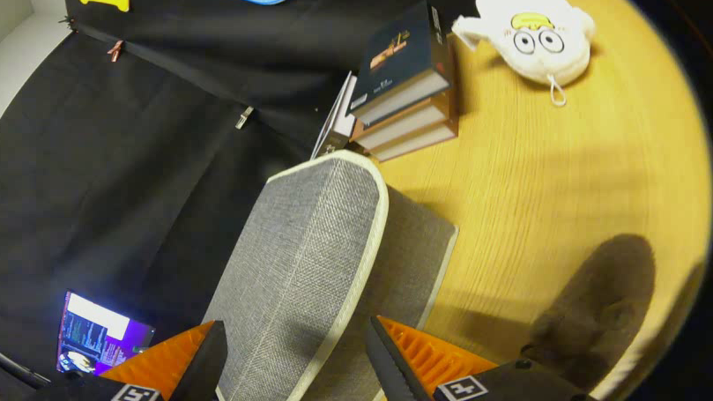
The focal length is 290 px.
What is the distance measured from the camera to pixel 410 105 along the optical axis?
343 millimetres

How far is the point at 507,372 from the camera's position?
0.07 metres

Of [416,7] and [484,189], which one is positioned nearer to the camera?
[484,189]

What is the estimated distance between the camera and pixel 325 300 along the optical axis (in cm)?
18.9

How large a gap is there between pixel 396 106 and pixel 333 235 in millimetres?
239

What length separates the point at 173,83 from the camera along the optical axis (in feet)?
3.06

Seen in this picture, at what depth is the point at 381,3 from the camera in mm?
537

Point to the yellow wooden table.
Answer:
(563, 169)

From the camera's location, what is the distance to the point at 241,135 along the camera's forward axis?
104.1 cm

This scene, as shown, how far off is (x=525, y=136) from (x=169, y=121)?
1142 mm

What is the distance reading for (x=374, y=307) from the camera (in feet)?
0.78

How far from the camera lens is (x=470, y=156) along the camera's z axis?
0.35 meters

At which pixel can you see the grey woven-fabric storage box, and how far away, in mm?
(312,276), 192 mm

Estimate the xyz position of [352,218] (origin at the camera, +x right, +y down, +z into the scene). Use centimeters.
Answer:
(-0.2, 1.4, 20.7)

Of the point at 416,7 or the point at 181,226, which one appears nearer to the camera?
the point at 416,7

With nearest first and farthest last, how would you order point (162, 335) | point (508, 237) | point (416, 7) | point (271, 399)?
point (271, 399)
point (508, 237)
point (416, 7)
point (162, 335)

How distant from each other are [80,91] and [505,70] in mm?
1473

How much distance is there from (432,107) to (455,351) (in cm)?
31.1

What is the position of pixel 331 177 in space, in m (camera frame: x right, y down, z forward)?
(-0.018, -0.019, 0.212)
